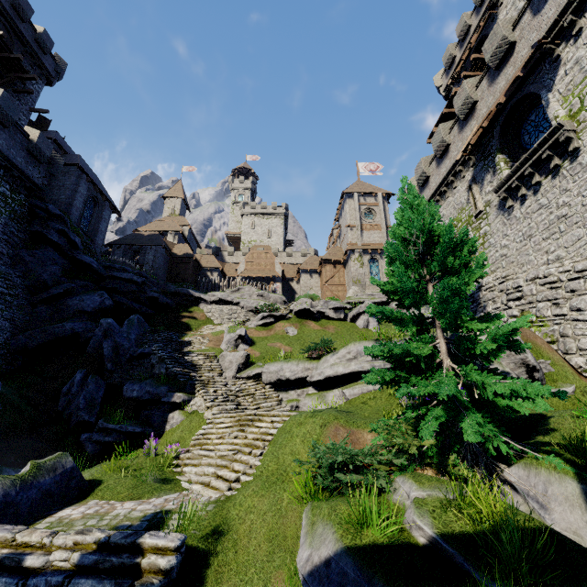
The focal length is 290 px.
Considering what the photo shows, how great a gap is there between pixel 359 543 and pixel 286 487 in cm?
334

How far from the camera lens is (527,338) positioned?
1116 centimetres

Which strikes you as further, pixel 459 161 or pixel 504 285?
pixel 459 161

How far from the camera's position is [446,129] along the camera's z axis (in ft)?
67.3

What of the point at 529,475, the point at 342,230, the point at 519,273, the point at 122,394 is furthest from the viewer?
the point at 342,230

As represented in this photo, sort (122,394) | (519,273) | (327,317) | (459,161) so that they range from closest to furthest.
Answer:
(519,273)
(122,394)
(459,161)
(327,317)

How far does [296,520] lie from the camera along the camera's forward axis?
6285 mm

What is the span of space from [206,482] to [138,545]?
11.3 ft

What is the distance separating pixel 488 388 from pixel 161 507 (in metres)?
7.86

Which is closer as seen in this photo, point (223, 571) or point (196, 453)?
point (223, 571)

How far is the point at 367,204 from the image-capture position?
40.4 metres

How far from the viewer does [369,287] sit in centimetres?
3609

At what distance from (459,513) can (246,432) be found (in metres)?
7.97

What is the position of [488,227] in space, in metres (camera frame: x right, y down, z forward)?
(11.26, -3.84, 16.95)

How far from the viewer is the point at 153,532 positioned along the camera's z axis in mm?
5578

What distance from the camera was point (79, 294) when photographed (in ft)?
75.1

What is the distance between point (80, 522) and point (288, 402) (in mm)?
9543

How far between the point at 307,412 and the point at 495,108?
18584mm

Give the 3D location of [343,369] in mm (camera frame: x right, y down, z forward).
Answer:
(2198, 3327, 12906)

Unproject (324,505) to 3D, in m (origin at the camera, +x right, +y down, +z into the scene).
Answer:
(0.55, 3.81, 5.27)

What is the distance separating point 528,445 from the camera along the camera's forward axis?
6.74 metres

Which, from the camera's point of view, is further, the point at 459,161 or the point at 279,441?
the point at 459,161

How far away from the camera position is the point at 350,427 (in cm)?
864
